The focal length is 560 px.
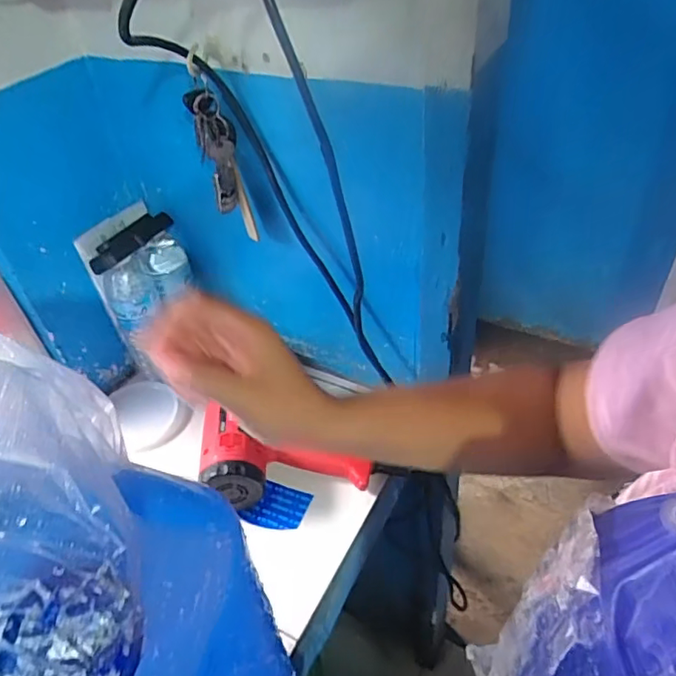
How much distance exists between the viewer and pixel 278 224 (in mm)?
627

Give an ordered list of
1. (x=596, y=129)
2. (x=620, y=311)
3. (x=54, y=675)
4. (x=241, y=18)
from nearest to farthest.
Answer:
1. (x=54, y=675)
2. (x=241, y=18)
3. (x=596, y=129)
4. (x=620, y=311)

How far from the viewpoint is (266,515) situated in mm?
615

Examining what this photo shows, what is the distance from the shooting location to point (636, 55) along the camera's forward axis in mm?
1124

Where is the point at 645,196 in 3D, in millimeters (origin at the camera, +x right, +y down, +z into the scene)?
(804, -371, 1462)

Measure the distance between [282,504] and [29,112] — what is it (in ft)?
1.604

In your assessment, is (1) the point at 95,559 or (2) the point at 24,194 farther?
(2) the point at 24,194

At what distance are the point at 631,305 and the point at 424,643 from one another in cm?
122.5

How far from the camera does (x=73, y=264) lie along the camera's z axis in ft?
2.178

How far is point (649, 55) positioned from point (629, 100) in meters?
0.101

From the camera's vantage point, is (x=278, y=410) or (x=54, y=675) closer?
(x=54, y=675)

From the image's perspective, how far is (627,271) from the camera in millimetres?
1698

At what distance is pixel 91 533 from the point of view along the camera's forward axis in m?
0.161

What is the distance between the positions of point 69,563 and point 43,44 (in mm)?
607

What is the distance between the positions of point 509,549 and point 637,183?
0.990 meters

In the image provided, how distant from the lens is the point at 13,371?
0.672 ft

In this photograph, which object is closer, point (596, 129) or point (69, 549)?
point (69, 549)

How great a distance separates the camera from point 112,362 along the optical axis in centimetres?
76.2

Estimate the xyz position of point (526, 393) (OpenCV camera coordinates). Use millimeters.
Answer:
(141, 41, 417)

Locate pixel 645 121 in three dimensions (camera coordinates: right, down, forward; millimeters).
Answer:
(715, -503, 1299)

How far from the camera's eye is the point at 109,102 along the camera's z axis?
596mm

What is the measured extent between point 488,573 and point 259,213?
3.782ft

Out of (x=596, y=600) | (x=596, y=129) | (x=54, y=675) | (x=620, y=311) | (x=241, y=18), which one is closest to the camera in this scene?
(x=54, y=675)
